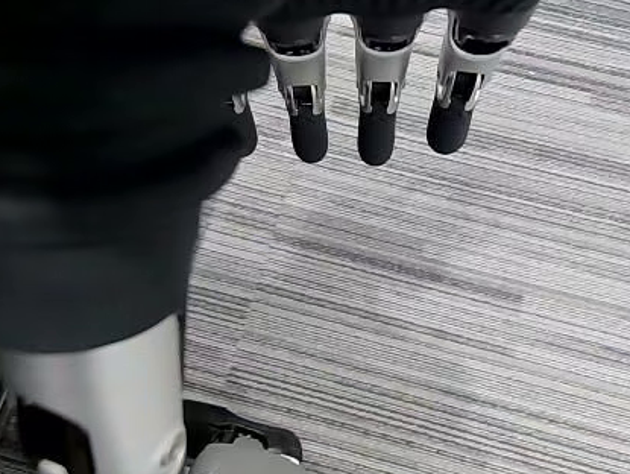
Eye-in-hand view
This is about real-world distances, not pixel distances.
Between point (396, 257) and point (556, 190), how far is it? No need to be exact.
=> 23 cm
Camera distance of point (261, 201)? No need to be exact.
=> 63 cm
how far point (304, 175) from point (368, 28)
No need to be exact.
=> 52 cm
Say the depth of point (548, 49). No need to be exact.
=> 69 cm
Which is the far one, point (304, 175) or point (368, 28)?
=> point (304, 175)
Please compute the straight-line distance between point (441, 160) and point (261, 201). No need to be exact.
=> 24 cm
